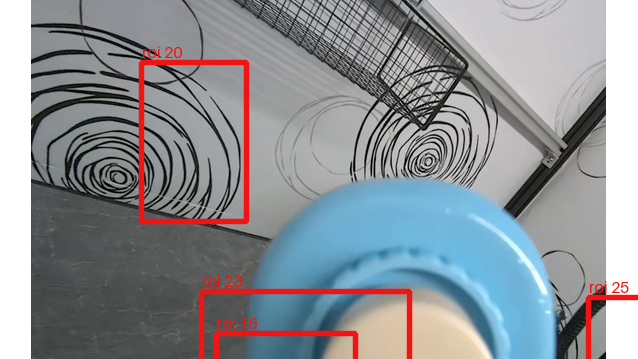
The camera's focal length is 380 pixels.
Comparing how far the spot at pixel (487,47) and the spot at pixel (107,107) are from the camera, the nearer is the spot at pixel (107,107).
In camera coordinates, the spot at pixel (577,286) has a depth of 68.9 cm.
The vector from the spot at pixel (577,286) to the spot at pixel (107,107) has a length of 86.2 cm.
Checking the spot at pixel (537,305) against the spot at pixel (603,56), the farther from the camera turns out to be the spot at pixel (603,56).
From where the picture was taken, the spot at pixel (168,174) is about 60.7 cm away.
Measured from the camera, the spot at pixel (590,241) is 69.7 cm away.
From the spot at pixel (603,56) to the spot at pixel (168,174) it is 83.7 cm.
